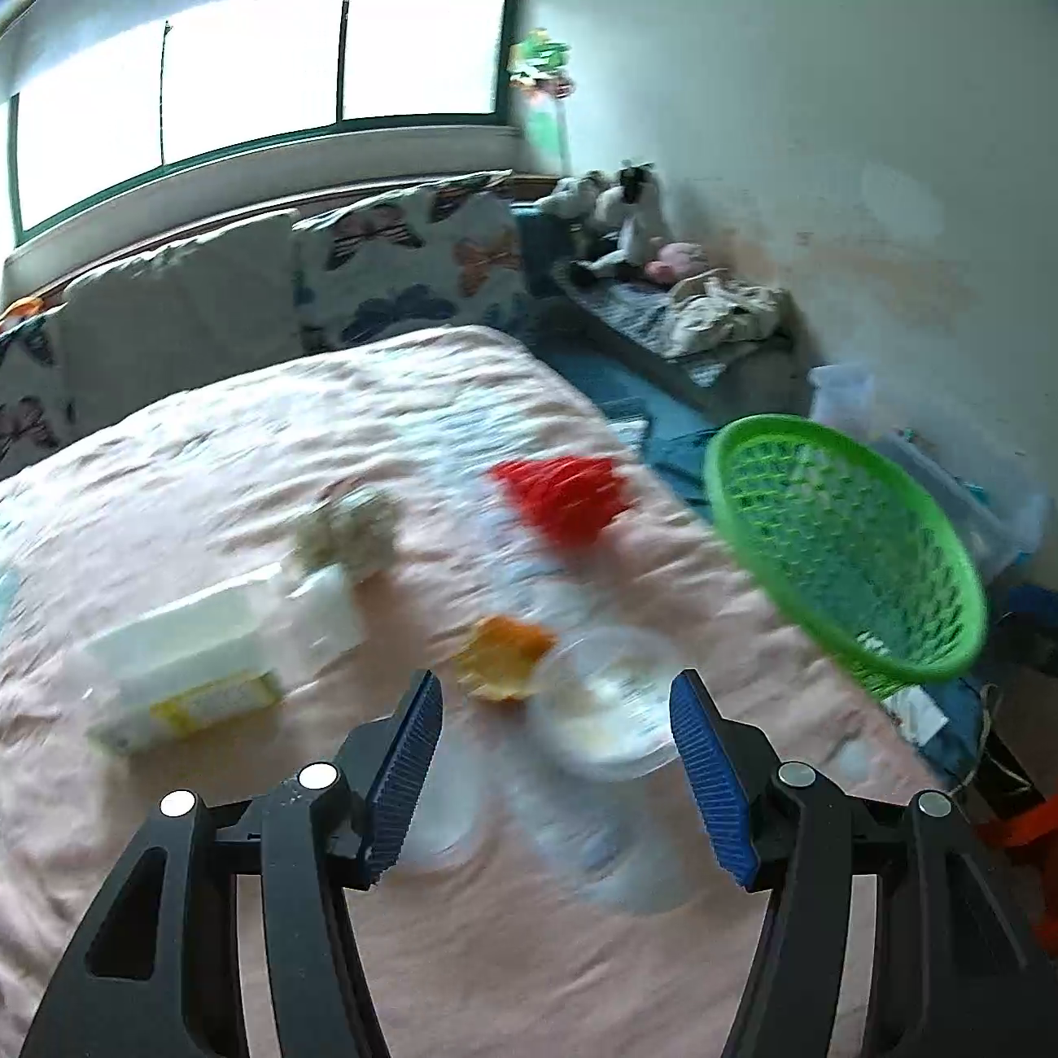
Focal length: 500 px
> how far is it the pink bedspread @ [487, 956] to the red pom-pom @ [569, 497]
21.7 cm.
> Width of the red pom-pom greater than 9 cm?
No.
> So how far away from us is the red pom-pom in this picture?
25.8 cm.
